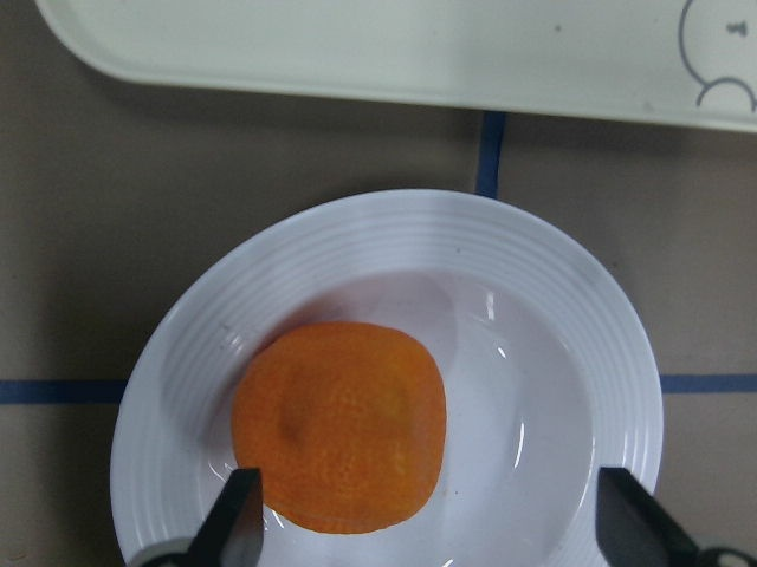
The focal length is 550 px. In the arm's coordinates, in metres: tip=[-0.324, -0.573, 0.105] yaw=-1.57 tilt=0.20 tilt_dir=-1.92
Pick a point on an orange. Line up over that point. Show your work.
Orange: at (340, 410)
Spot straight below the gripper: (396, 428)
Error right in the picture: about -0.020 m
Error up in the picture: about 0.007 m
Picture right, in the arm's axes = (cos(yaw), sin(yaw)) = (cos(-1.57), sin(-1.57)) = (0.001, -1.000)
Picture up, in the arm's axes = (-sin(yaw), cos(yaw)) = (1.000, 0.001)
Move = error right * picture right + error up * picture up = -0.020 * (0.001, -1.000) + 0.007 * (1.000, 0.001) = (0.007, 0.020) m
New position = tip + move = (-0.324, -0.573) + (0.007, 0.020) = (-0.317, -0.553) m
Length of the move = sqrt(0.007^2 + 0.020^2) = 0.021 m
Lined up before moving (within 0.02 m)? 0.021 >= 0.02, so no
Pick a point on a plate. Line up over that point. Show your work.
Plate: at (535, 337)
Spot straight below the gripper: (396, 428)
Error right in the picture: about 0.073 m
Error up in the picture: about 0.018 m
Picture right, in the arm's axes = (cos(yaw), sin(yaw)) = (cos(-1.57), sin(-1.57)) = (0.001, -1.000)
Picture up, in the arm's axes = (-sin(yaw), cos(yaw)) = (1.000, 0.001)
Move = error right * picture right + error up * picture up = 0.073 * (0.001, -1.000) + 0.018 * (1.000, 0.001) = (0.018, -0.073) m
New position = tip + move = (-0.324, -0.573) + (0.018, -0.073) = (-0.306, -0.646) m
Length of the move = sqrt(0.018^2 + (-0.073)^2) = 0.075 m
Lined up before moving (within 0.02 m)? 0.075 >= 0.02, so no
